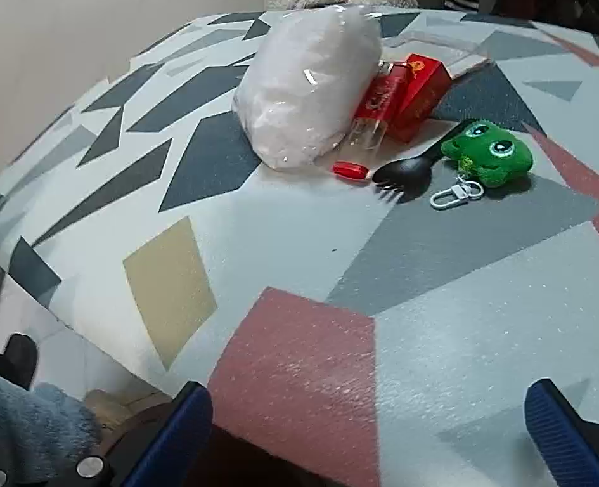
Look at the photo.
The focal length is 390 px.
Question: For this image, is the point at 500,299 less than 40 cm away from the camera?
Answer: yes

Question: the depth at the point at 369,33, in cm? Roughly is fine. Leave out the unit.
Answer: 19

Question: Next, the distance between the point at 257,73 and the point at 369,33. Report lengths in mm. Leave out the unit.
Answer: 76

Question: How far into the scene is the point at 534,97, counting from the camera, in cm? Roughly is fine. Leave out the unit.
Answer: 26

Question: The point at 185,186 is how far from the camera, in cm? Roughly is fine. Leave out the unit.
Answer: 27

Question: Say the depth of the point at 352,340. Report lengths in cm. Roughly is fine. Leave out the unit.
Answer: 16

